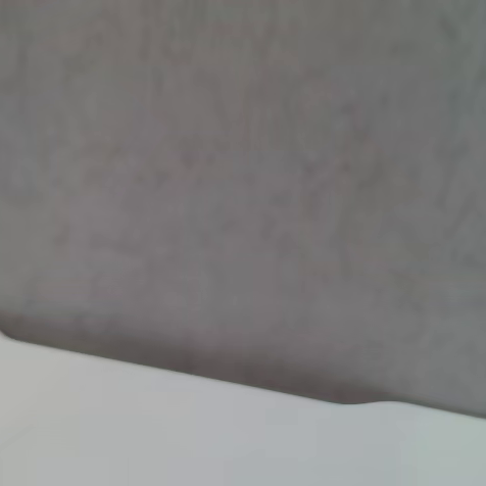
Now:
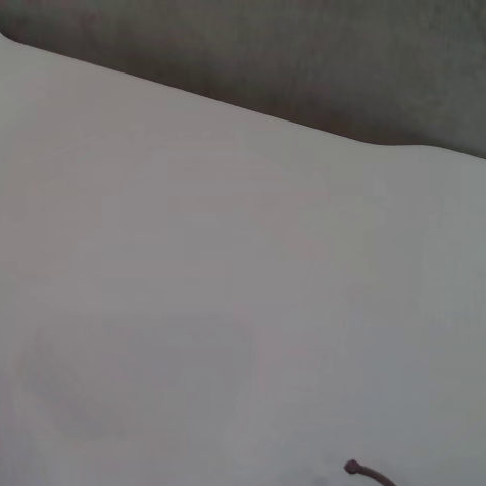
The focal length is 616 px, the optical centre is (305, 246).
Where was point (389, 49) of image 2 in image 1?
[345, 323]
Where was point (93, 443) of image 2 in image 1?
out of view
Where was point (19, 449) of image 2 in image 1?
out of view
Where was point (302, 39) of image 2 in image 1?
[271, 319]
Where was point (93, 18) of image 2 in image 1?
[87, 314]
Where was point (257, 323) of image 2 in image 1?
out of view
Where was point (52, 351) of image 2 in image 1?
out of view
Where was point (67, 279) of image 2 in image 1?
out of view
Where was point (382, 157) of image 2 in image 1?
[350, 417]
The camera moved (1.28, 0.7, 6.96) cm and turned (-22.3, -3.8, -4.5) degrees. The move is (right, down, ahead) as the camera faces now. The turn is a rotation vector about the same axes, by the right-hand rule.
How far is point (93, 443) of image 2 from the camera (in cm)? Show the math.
Same point in image 1: out of view, so can't triangulate
Depth by eye ≈ 26.2 cm
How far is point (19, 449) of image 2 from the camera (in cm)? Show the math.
Same point in image 1: out of view, so can't triangulate
Depth by eye ≈ 25.5 cm
